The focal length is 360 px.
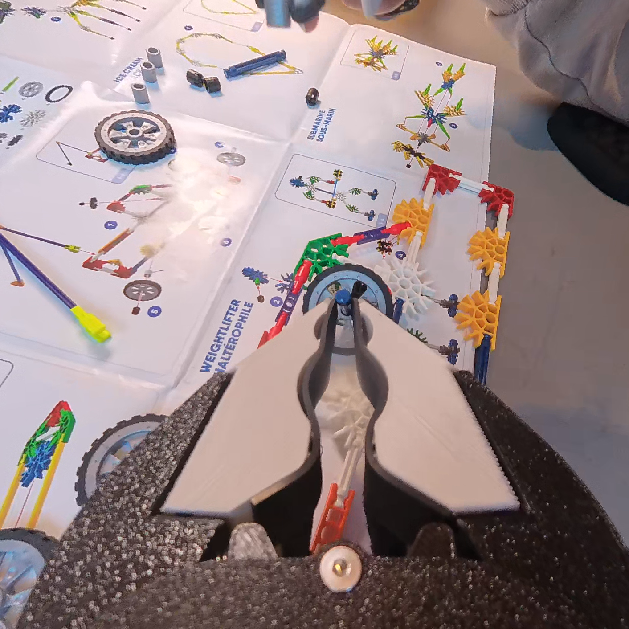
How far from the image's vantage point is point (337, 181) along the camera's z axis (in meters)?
0.25

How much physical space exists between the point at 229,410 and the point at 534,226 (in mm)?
251

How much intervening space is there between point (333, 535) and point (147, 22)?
15.95 inches

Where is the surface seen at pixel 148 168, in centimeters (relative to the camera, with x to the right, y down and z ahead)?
(-10.2, -9.0, 24.8)

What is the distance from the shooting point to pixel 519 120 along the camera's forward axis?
0.31m

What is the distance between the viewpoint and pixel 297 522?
0.07 meters

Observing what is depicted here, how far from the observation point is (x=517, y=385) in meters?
0.18

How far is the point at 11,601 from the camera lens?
0.13m

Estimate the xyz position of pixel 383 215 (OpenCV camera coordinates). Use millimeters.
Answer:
(48, -64, 240)

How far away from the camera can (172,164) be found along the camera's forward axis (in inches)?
9.88

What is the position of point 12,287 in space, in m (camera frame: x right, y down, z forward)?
(-0.148, -0.012, 0.198)

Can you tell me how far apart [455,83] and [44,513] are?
408 mm

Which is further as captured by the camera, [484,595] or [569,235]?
[569,235]

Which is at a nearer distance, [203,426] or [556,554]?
[556,554]

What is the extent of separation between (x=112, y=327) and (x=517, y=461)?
188mm

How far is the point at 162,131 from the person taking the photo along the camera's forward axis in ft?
0.84

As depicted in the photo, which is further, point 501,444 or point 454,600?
point 501,444

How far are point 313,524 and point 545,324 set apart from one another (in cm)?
17.2

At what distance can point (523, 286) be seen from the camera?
0.710 ft

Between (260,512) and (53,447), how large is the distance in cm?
14.0

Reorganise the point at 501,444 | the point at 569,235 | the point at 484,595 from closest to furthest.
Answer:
the point at 484,595, the point at 501,444, the point at 569,235

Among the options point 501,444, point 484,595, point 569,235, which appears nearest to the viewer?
point 484,595

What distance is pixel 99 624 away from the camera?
0.05 meters
